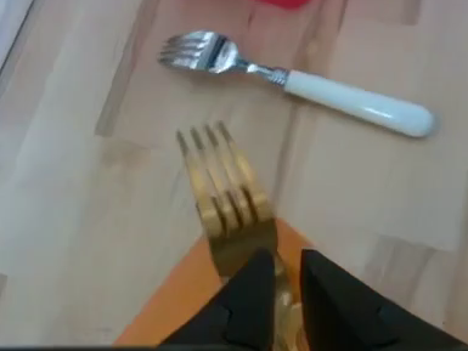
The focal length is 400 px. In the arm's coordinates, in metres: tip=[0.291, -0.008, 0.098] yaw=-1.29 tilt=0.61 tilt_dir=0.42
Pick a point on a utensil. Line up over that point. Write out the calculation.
Utensil: pixel (197, 51)
Where the gripper would land: (289, 281)
Gap right in the picture ≈ -0.051 m
Gap up in the picture ≈ 0.132 m
Picture right, in the arm's axes = (cos(yaw), sin(yaw)) = (cos(-1.29), sin(-1.29)) = (0.277, -0.961)
Picture up, in the arm's axes = (-sin(yaw), cos(yaw)) = (0.961, 0.277)
Move = gap right × picture right + gap up × picture up = -0.051 × (0.277, -0.961) + 0.132 × (0.961, 0.277) = (0.113, 0.086) m
Goal = tip + move = (0.291, -0.008) + (0.113, 0.086) = (0.404, 0.078) m
Distance to move = √(0.113² + 0.086²) = 0.142 m
Lined up before the move (within 0.02 m)? 0.142 ≥ 0.02, so no
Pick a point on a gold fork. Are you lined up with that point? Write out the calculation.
Gold fork: pixel (232, 201)
Where the gripper would land: (289, 281)
Gap right in the picture ≈ -0.020 m
Gap up in the picture ≈ 0.025 m
Picture right, in the arm's axes = (cos(yaw), sin(yaw)) = (cos(-1.29), sin(-1.29)) = (0.277, -0.961)
Picture up, in the arm's axes = (-sin(yaw), cos(yaw)) = (0.961, 0.277)
Move = gap right × picture right + gap up × picture up = -0.020 × (0.277, -0.961) + 0.025 × (0.961, 0.277) = (0.018, 0.026) m
Goal = tip + move = (0.291, -0.008) + (0.018, 0.026) = (0.309, 0.018) m
Distance to move = √(0.018² + 0.026²) = 0.032 m
Lined up (within 0.02 m)? 0.032 ≥ 0.02, so no
